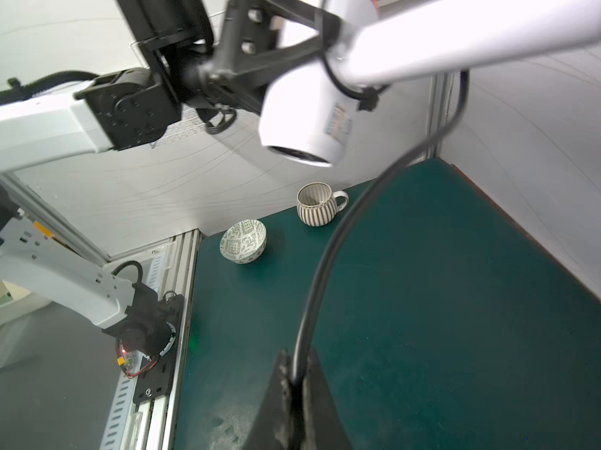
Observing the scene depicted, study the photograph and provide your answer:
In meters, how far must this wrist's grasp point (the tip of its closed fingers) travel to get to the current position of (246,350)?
0.45

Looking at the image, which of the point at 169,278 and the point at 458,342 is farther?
the point at 169,278

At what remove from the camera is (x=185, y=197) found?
692 mm

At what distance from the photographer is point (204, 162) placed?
0.64 m

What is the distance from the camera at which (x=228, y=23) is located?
0.617 feet

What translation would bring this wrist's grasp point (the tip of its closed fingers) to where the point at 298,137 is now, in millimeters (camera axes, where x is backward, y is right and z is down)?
(-82, 1, -107)

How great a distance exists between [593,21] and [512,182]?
546mm

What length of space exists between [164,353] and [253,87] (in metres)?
0.53

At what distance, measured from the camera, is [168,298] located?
60.9 centimetres

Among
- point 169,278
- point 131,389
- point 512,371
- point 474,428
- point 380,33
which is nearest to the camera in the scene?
point 380,33

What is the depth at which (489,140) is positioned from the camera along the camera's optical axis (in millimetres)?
565

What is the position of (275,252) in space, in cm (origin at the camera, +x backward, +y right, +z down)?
(-64.9, -6.5, 6.6)

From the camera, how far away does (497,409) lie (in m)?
0.37

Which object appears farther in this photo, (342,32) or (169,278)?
(169,278)

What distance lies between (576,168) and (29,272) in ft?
2.62

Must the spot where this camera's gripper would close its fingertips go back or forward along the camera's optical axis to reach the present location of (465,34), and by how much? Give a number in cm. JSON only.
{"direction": "forward", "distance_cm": 2.7}

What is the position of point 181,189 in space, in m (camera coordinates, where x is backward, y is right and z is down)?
(-0.677, -0.324, -0.090)

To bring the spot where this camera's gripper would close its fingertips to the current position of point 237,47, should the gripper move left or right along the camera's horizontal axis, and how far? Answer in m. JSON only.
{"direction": "left", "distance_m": 0.046}

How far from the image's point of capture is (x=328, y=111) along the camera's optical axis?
0.597ft

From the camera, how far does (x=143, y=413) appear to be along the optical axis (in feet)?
1.50

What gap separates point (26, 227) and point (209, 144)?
1.258 ft

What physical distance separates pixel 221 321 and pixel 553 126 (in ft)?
2.29

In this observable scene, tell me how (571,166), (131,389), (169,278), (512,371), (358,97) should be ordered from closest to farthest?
(358,97) → (512,371) → (571,166) → (131,389) → (169,278)

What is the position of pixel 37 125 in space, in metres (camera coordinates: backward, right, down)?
(-0.219, -0.238, -0.084)

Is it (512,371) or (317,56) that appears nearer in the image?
(317,56)

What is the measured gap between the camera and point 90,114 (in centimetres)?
22.3

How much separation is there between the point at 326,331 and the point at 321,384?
44.4 cm
